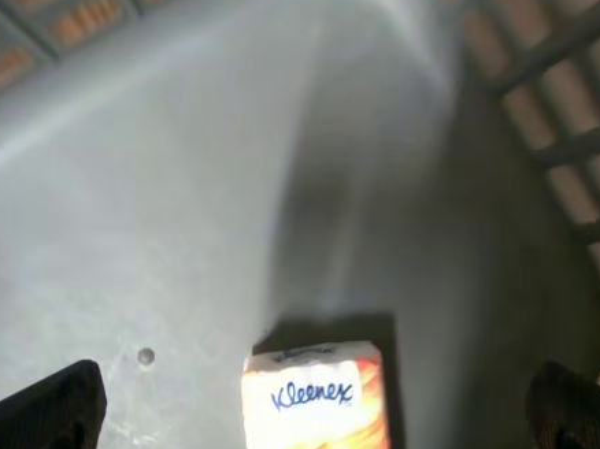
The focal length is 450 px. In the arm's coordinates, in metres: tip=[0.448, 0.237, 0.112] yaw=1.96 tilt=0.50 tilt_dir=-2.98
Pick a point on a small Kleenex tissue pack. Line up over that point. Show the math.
Small Kleenex tissue pack: pixel (318, 401)
Going straight down, the gripper lands at: (284, 317)
Error right in the image ≈ 0.010 m
Error up in the image ≈ -0.025 m
Image right, in the arm's axes = (cos(yaw), sin(yaw)) = (cos(1.96), sin(1.96)) = (-0.379, 0.925)
Image up, in the arm's axes = (-sin(yaw), cos(yaw)) = (-0.925, -0.379)
Move = error right × image right + error up × image up = 0.010 × (-0.379, 0.925) + (-0.025) × (-0.925, -0.379) = (0.019, 0.019) m
Goal = tip + move = (0.448, 0.237) + (0.019, 0.019) = (0.467, 0.256) m
Distance to move = √(0.019² + 0.019²) = 0.027 m
Lined up before the move (within 0.02 m)? 0.027 ≥ 0.02, so no
